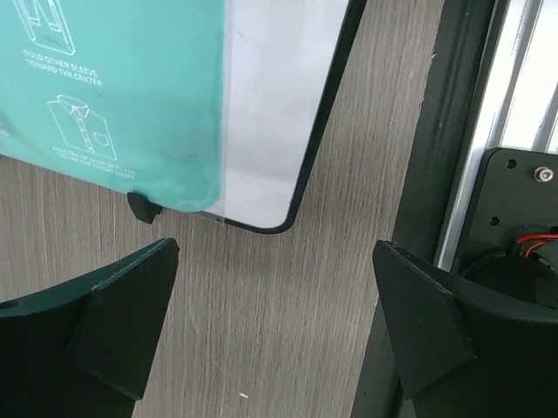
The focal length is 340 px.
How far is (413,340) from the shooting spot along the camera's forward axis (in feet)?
0.353

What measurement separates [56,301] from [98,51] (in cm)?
12.8

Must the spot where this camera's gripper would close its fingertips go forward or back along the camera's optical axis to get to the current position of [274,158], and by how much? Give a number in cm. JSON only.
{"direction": "forward", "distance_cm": 3.2}

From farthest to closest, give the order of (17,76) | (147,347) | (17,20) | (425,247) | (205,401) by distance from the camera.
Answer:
(205,401), (425,247), (17,76), (17,20), (147,347)

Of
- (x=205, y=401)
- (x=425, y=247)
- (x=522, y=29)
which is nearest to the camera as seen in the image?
(x=522, y=29)

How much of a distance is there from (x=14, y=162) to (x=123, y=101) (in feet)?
0.570

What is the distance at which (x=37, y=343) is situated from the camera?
0.213 ft

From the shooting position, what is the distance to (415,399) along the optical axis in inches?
4.15

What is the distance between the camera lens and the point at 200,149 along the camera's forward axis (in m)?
0.190

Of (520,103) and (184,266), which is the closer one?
(520,103)

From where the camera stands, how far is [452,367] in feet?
0.274

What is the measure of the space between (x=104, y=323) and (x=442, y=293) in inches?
3.52

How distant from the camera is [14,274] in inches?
12.08

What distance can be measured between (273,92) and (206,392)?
0.277 m

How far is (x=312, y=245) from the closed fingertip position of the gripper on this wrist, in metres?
0.118

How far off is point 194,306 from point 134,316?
19.0cm

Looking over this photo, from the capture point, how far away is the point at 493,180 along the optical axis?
0.230 meters

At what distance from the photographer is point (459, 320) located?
8.0 centimetres

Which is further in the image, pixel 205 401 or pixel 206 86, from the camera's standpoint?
pixel 205 401

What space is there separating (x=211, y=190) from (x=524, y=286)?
19.2 centimetres

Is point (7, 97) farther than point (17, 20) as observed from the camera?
Yes

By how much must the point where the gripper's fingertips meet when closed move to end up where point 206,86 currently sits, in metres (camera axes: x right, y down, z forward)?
(-0.032, -0.074, 0.008)

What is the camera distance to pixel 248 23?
131mm

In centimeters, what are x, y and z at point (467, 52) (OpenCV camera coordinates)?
(12.7, -10.6, 22.9)

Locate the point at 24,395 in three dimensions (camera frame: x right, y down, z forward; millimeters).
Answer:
(-50, 36, 66)

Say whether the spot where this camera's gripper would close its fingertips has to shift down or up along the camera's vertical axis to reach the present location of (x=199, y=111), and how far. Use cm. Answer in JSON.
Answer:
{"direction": "up", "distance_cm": 6.6}

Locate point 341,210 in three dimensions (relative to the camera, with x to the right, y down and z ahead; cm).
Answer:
(4.5, 0.1, 25.4)
